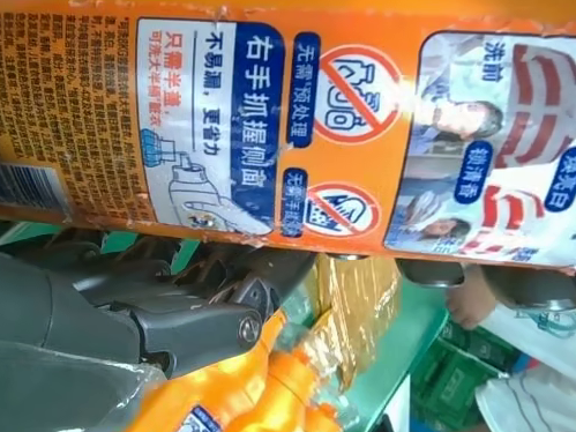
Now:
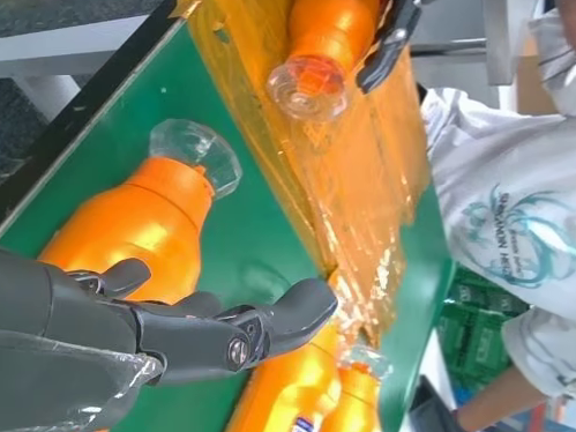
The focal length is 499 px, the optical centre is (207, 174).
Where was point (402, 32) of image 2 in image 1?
moved
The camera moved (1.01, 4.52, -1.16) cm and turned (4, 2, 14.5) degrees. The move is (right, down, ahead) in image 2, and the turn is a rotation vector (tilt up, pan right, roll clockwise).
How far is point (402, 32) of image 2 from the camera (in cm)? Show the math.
In image 1: it moved, so can't triangulate
Depth by eye ≈ 38.4 cm
